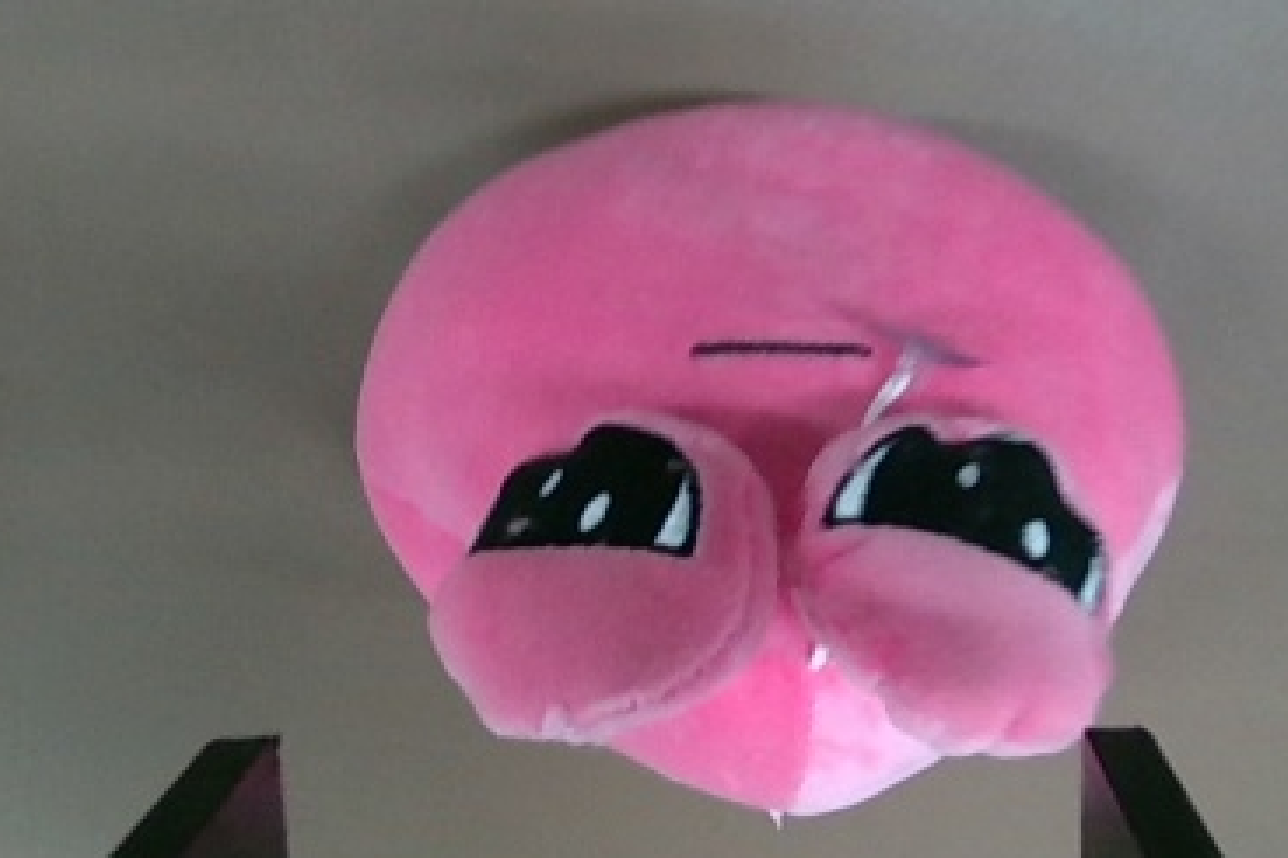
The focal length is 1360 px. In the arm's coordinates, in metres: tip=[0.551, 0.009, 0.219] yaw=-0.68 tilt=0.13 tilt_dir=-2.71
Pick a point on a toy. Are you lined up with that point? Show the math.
Toy: at (771, 436)
Spot straight below the gripper: (714, 597)
Error right in the picture ≈ 0.007 m
Error up in the picture ≈ 0.009 m
Picture right, in the arm's axes = (cos(yaw), sin(yaw)) = (cos(-0.68), sin(-0.68)) = (0.778, -0.629)
Picture up, in the arm's axes = (-sin(yaw), cos(yaw)) = (0.629, 0.778)
Move = error right × picture right + error up × picture up = 0.007 × (0.778, -0.629) + 0.009 × (0.629, 0.778) = (0.011, 0.003) m
Goal = tip + move = (0.551, 0.009) + (0.011, 0.003) = (0.562, 0.012) m
Length of the move = √(0.011² + 0.003²) = 0.011 m
Lined up (within 0.02 m)? 0.011 < 0.02, so yes
